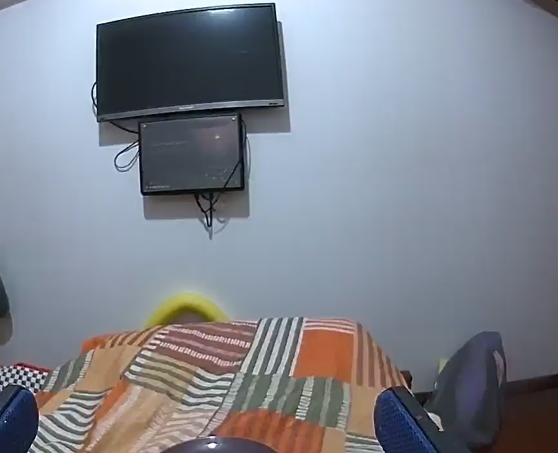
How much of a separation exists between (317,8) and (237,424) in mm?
1538

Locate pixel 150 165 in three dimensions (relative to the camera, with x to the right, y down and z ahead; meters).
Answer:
(-0.467, -0.235, 1.416)

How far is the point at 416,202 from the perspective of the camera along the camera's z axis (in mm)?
1543

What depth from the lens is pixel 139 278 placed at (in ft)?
5.001

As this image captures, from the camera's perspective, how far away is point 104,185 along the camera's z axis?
4.894 ft

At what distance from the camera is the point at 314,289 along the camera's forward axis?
5.095ft

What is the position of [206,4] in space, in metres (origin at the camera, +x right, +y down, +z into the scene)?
(-0.256, -0.935, 1.457)

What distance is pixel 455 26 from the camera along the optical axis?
149.8 centimetres

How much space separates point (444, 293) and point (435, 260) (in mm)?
151

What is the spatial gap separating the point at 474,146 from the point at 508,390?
1.153 m

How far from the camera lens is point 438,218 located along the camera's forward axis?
5.089 ft

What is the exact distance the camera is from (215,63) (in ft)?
4.607

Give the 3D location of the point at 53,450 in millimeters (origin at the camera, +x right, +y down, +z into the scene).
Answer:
(-315, 320, 438)

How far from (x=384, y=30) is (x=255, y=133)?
0.718 metres

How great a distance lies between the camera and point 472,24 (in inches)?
59.01

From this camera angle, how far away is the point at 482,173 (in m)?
1.546

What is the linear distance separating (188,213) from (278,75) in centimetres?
63.5

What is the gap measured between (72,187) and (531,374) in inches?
91.88
